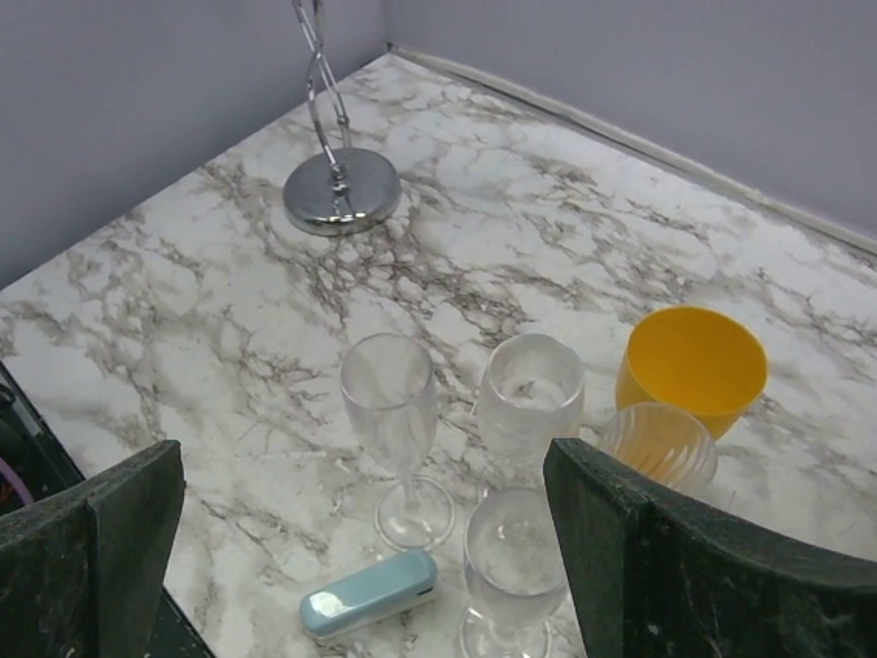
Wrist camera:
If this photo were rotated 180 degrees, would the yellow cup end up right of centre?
no
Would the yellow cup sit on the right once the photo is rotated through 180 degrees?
no
